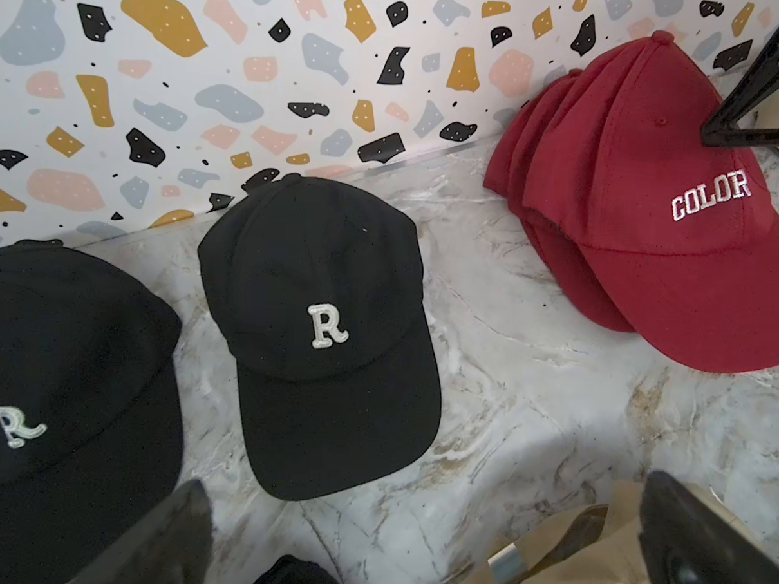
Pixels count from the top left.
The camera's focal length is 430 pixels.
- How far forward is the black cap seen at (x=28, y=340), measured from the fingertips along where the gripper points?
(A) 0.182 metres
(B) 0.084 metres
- (A)
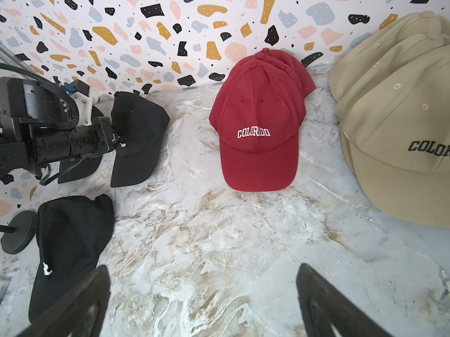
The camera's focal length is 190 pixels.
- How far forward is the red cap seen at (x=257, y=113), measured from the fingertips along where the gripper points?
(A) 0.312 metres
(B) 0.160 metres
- (A)
